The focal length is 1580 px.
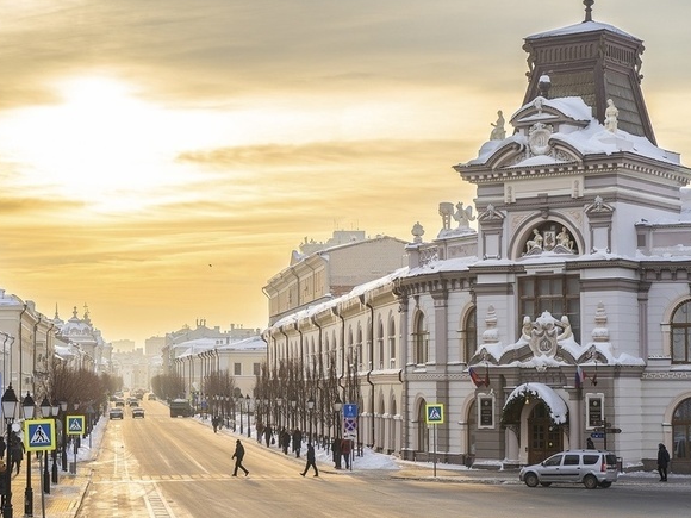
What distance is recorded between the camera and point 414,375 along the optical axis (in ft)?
244

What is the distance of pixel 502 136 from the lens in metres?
67.4

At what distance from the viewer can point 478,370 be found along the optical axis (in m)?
66.0

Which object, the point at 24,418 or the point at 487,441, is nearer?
the point at 24,418

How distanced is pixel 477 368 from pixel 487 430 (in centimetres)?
264

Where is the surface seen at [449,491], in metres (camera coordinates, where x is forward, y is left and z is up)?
(54.95, -3.63, -8.09)

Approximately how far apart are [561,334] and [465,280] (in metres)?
7.18

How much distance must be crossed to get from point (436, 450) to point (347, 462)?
492 centimetres

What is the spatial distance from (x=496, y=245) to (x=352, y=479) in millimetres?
11479

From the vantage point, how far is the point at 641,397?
209 ft

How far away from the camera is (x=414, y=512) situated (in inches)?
1731

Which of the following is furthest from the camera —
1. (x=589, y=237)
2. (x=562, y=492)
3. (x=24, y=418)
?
(x=589, y=237)

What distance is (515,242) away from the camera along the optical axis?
6573cm

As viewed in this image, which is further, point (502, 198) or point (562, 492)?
point (502, 198)

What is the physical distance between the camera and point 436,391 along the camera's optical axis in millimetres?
71863

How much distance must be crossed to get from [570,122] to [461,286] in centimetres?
957

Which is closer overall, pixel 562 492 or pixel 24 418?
pixel 24 418

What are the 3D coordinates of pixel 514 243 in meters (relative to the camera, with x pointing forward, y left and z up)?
(65.73, -7.03, 0.65)

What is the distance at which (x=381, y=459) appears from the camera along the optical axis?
76.3 m

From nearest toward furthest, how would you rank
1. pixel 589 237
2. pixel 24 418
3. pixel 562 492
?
pixel 24 418 < pixel 562 492 < pixel 589 237

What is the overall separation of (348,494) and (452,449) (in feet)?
59.2

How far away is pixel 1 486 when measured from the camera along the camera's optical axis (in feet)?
128

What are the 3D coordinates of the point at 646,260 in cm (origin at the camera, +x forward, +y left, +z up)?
(6350, -1212, -5)
